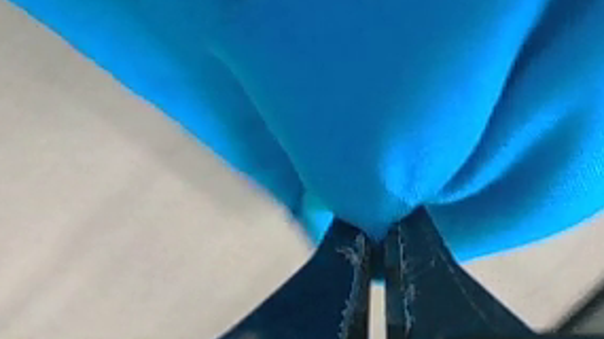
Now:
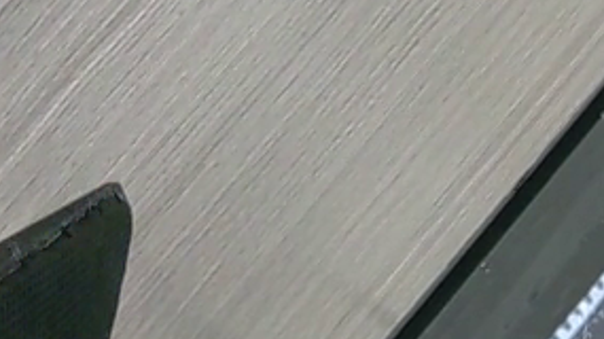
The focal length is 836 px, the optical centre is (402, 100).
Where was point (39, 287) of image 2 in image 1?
on the gripper
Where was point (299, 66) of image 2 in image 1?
hidden
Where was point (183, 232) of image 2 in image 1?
hidden
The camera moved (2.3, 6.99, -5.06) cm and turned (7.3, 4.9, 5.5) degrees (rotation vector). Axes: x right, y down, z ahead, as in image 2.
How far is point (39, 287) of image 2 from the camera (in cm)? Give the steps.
Match in image 1: it moves with the camera, so can't triangulate
Depth ≈ 11.0 cm
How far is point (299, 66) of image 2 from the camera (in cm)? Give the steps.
Match in image 1: hidden, so can't triangulate
Depth ≈ 33.3 cm
